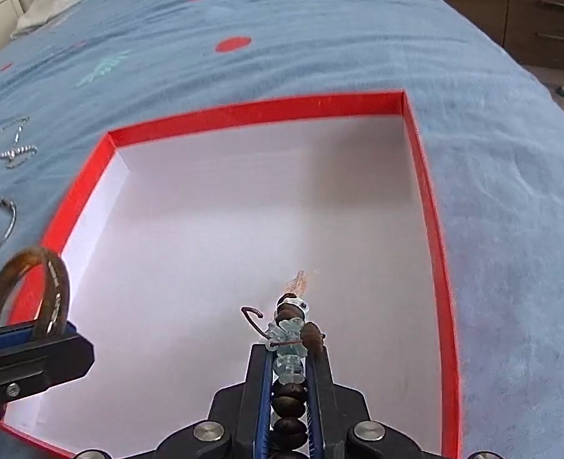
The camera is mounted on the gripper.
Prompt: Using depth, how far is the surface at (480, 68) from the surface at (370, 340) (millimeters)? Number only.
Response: 298

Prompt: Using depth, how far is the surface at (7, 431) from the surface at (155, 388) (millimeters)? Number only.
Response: 80

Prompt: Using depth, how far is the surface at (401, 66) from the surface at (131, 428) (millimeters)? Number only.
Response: 333

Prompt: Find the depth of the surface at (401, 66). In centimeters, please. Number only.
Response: 30.8

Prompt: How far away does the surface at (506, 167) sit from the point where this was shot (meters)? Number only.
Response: 0.210

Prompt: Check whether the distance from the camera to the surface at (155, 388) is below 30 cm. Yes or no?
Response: Yes

